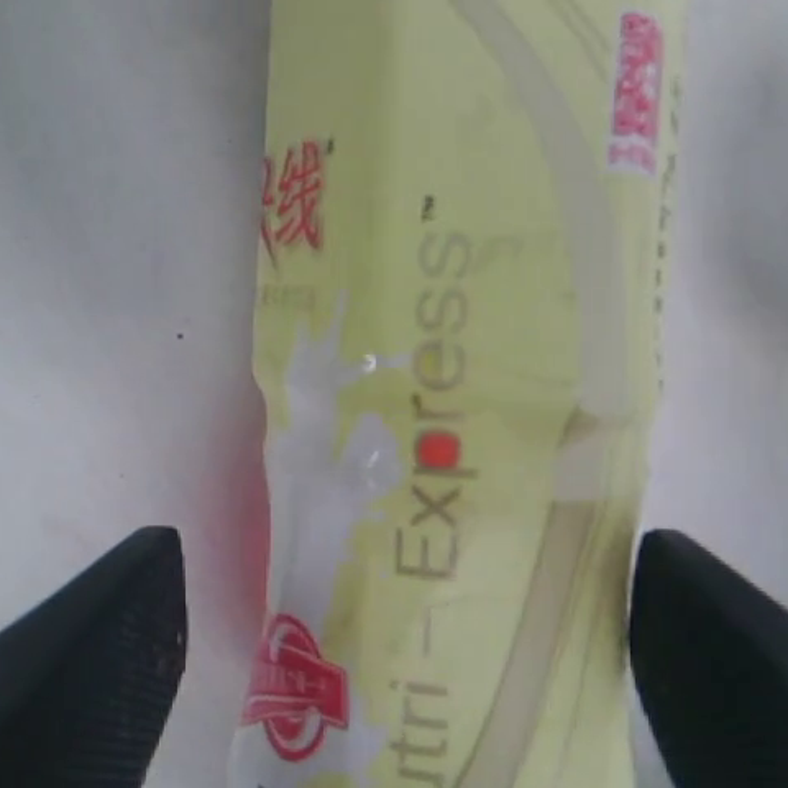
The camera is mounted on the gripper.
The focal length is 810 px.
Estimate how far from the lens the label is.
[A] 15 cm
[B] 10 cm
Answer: [B] 10 cm
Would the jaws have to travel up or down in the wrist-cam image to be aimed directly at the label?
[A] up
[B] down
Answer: [A] up
